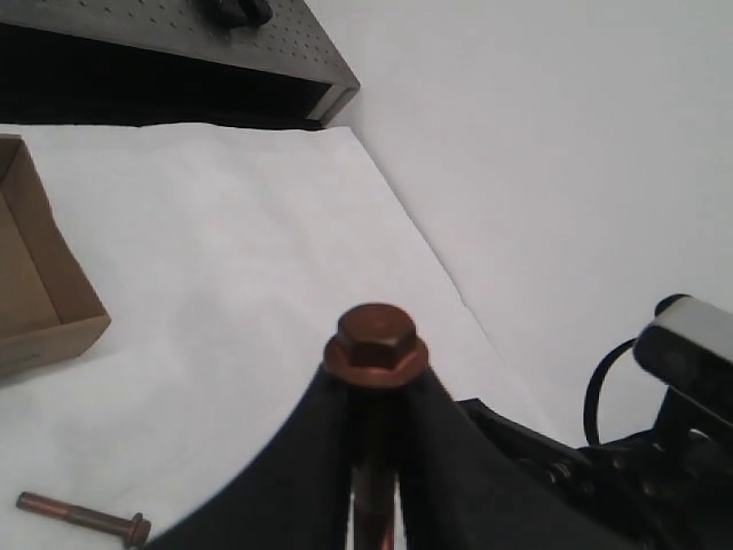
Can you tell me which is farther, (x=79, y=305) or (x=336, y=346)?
(x=79, y=305)

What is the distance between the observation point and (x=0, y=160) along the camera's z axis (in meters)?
0.380

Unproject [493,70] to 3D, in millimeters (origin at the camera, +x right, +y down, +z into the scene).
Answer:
(158, -226, 712)

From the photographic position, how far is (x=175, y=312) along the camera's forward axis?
44.9 centimetres

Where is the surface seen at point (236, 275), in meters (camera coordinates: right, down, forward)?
(-0.119, 0.023, 0.517)

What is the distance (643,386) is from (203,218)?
1.772ft

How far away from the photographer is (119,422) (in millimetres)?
372

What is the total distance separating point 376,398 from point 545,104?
653mm

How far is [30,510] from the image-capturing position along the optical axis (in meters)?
0.311

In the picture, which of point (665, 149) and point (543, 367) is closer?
point (665, 149)

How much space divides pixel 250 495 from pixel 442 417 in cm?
3.4

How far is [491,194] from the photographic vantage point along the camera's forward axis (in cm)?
74.3

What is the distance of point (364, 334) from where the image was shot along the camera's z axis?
0.101 meters

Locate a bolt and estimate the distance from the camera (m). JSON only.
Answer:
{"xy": [377, 337], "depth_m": 0.100}

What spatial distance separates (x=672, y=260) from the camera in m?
0.637

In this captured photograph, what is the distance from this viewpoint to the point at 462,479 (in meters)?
0.073

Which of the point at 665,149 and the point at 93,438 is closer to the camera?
the point at 93,438

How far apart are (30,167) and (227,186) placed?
0.708 feet
